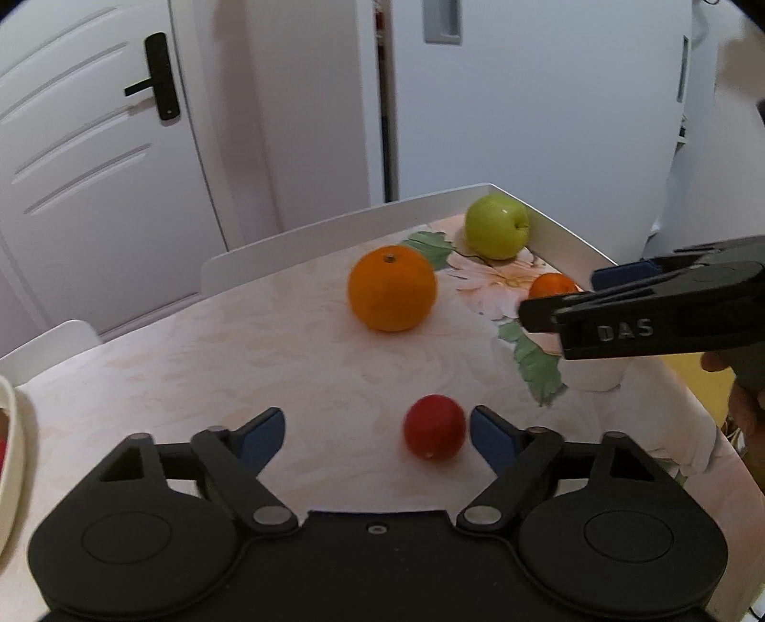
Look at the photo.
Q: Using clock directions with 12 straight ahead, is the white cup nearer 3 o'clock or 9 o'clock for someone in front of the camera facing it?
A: 9 o'clock
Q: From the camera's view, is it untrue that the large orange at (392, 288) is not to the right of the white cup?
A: no
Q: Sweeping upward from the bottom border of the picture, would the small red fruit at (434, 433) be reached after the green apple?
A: no
